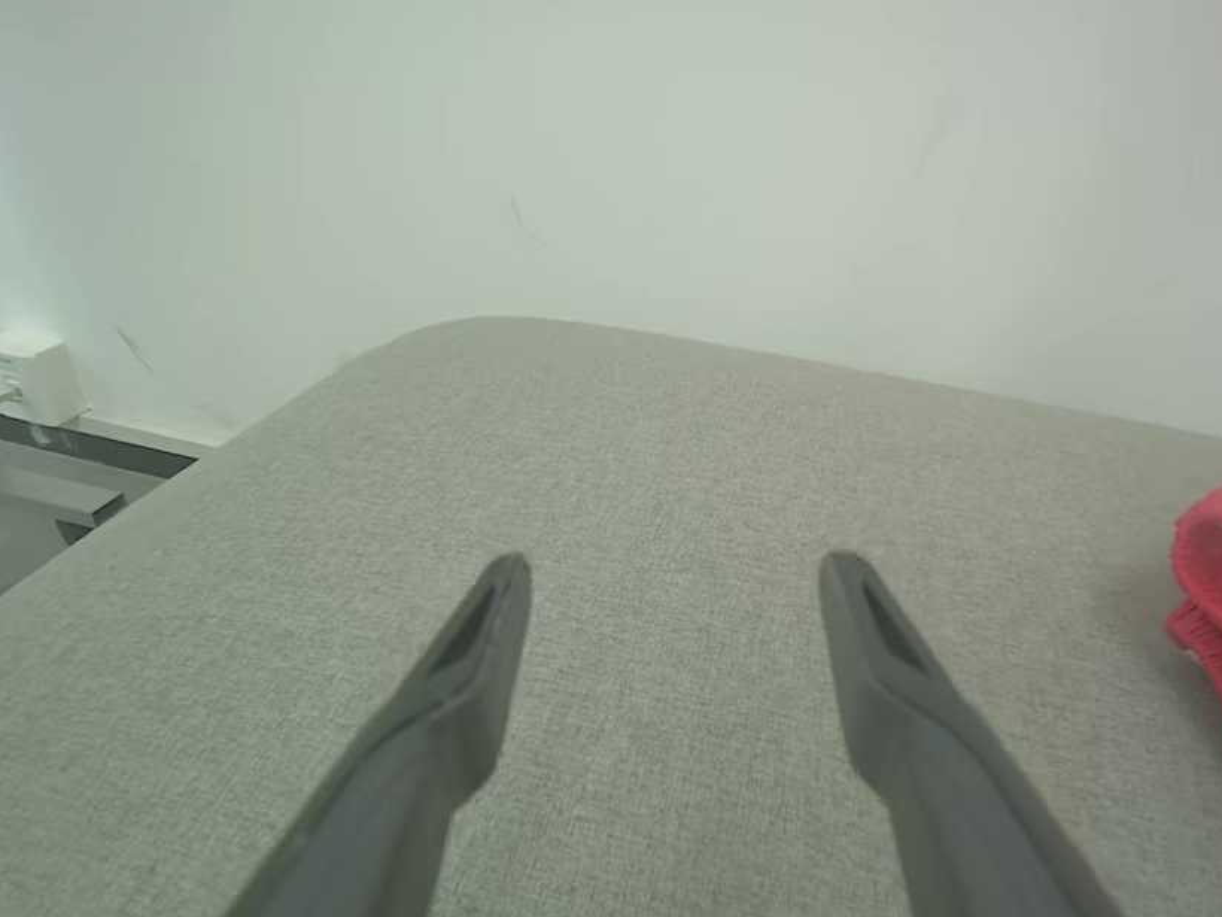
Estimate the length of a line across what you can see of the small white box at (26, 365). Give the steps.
Physical span ~ 11.5 cm
Edge pixels: (14, 330), (48, 424)
Span in the image = sqrt((48 - 14)**2 + (424 - 330)**2) = 100 px
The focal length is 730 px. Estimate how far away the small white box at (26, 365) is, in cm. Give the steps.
Distance = focal length * physical span / span in the image = 730 * 11.5 / 100 = 84.0 cm
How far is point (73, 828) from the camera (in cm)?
18.3
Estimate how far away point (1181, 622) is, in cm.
23.1
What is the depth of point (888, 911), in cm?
17.6
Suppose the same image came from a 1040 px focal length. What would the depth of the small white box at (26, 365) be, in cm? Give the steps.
Distance = focal length * physical span / span in the image = 1040 * 11.5 / 100 = 119.6 cm
